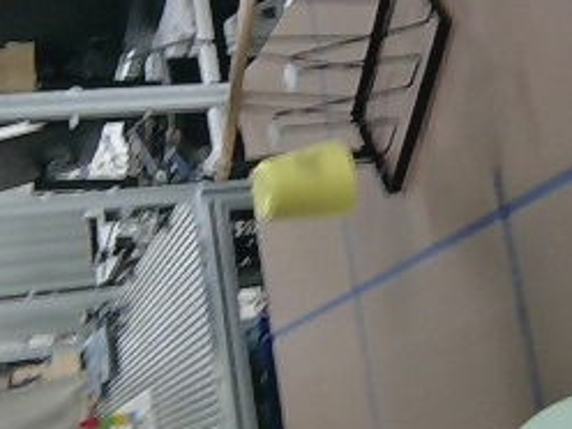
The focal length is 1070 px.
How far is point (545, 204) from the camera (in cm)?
85.6
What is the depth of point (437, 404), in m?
1.088
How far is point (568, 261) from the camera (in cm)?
83.3
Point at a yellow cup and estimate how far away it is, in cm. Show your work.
Pixel: (312, 183)
Edges: (252, 191), (357, 174)
Apparent span = √((357 − 252)² + (191 − 174)²) = 106 px
Actual span ≈ 10.3 cm
Depth = focal length × actual span ÷ apparent span = 1070 × 10.3 ÷ 106 = 104.0 cm
